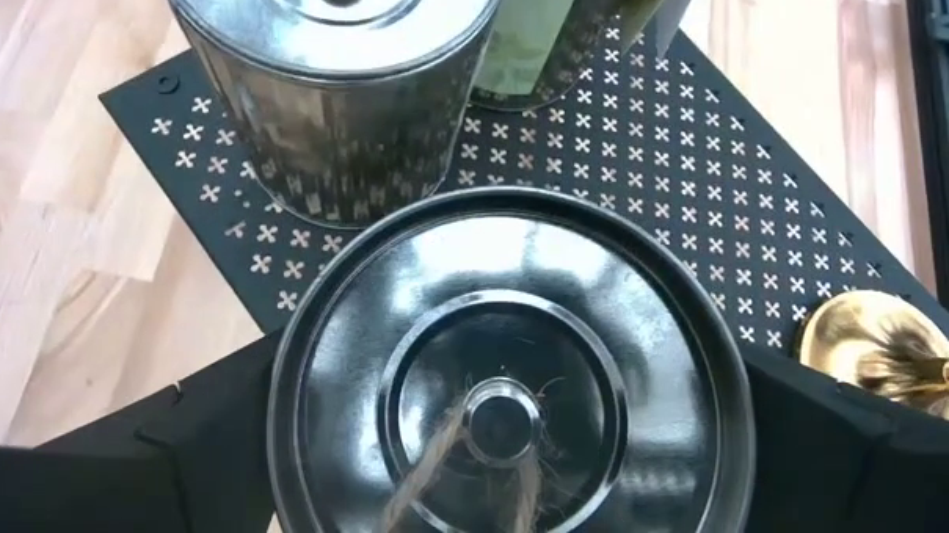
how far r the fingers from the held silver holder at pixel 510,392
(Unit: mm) Roughly 25 mm.
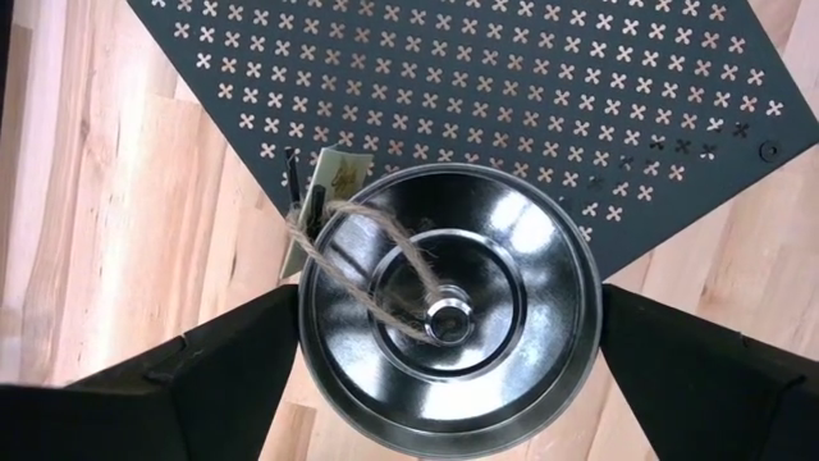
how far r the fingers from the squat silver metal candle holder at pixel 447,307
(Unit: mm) Roughly 16 mm.
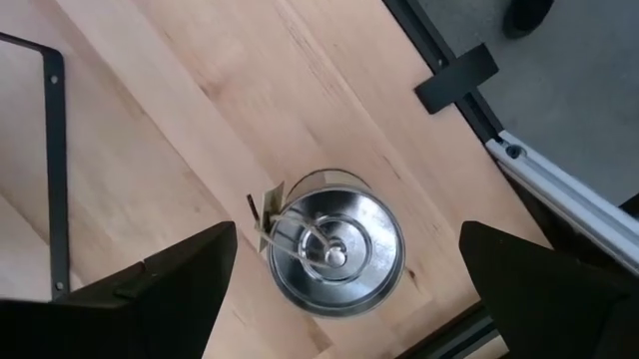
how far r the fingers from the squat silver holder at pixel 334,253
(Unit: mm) Roughly 60 mm.
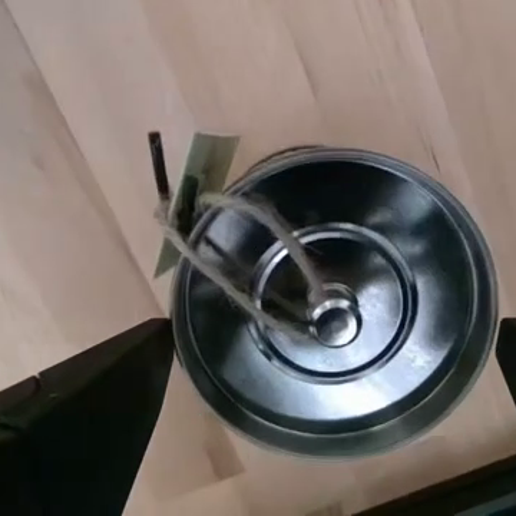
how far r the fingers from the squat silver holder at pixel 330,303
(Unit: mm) Roughly 14 mm.
